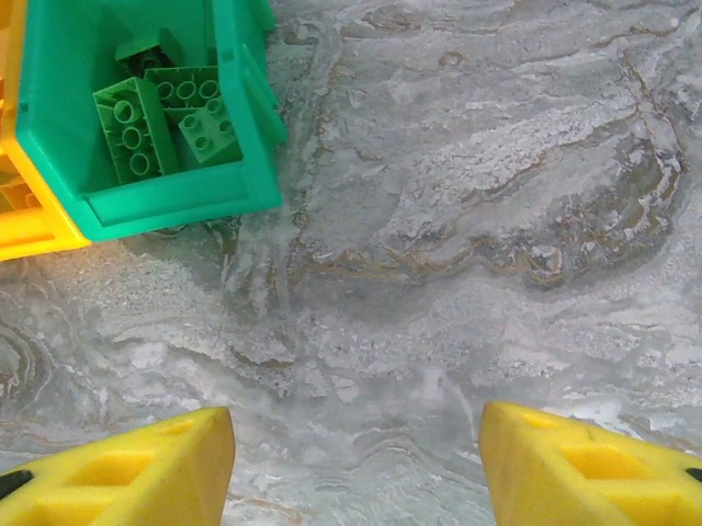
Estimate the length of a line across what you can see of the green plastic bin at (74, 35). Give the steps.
Physical size ≈ 13.0 cm
Edge pixels: (18, 120), (281, 120)
Size in the image = 281 − 18 = 263 px
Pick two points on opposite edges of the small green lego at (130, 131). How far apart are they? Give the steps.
Physical size ≈ 3.5 cm
Edge pixels: (106, 139), (164, 121)
Size in the image = √((164 − 106)² + (139 − 121)²) = 61 px
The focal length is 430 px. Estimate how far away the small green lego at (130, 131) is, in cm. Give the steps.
Depth = focal length × physical size / size in the image = 430 × 3.5 / 61 = 24.7 cm
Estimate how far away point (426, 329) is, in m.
0.23
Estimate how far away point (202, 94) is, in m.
0.26
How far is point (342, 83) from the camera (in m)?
0.28
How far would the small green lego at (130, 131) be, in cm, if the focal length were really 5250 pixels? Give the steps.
Depth = focal length × physical size / size in the image = 5250 × 3.5 / 61 = 301.2 cm
